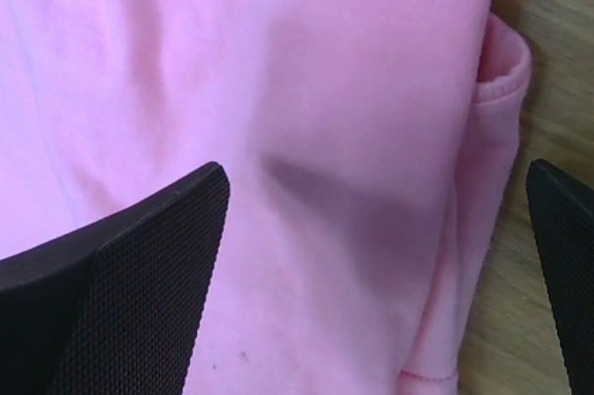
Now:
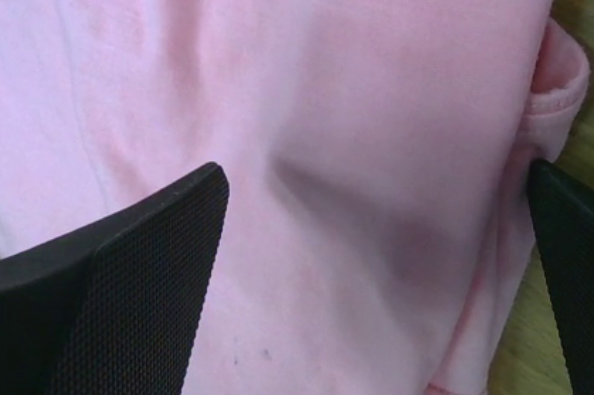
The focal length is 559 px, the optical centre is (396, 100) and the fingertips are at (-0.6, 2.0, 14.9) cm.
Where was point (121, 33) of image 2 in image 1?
[84, 53]
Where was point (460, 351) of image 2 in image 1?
[428, 335]
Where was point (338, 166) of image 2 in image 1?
[304, 164]
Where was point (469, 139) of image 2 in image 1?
[425, 129]
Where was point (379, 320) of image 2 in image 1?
[350, 312]
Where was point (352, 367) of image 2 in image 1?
[329, 360]
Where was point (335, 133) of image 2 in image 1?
[299, 133]
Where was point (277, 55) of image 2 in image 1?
[238, 65]
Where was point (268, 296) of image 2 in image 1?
[242, 299]
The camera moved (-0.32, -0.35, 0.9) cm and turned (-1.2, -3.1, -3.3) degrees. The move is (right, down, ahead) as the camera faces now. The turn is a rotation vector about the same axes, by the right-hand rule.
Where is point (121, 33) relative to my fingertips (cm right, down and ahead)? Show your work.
Match in image 1: (84, 53)
Lens distortion: small
Corrected for the turn = (84, 53) rotated by (1.2, 3.1, 3.3) degrees = (125, 26)
Parallax in y = 26 - 33 = -7 px, too small to triangulate
Estimated depth: about 18.8 cm
Right of the camera: about -9.4 cm
Down from the camera: about -2.3 cm
Offset = (right, down, depth) - fingertips = (-9.4, -2.3, 18.8) - (-0.6, 2.0, 14.9) = (-8.8, -4.3, 3.9) cm
Between the fingers? no
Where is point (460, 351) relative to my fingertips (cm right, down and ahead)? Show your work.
Match in image 1: (428, 335)
Lens distortion: small
Corrected for the turn = (428, 335) rotated by (1.2, 3.1, 3.3) degrees = (445, 325)
Parallax in y = 325 - 351 = -26 px
Pixels from centre = 325 - 100 = 225 px
Depth = (focal length * move down - pixels from centre * move ahead) / parallax = (559 * (-0.35) - 225 * 0.9) / (-26) = (-195.65 - 202.5) / (-26) = -398.15 / (-26) = 15.3 cm
Right of the camera = (x - centre x) * depth / focal length = (460 - 396) * 15.3 / 559 = 1.8 cm
Down from the camera = (y - centre y) * depth / focal length = (351 - 100) * 15.3 / 559 = 6.9 cm
Offset = (right, down, depth) - fingertips = (1.8, 6.9, 15.3) - (-0.6, 2.0, 14.9) = (2.4, 4.9, 0.4) cm
Between the fingers? no
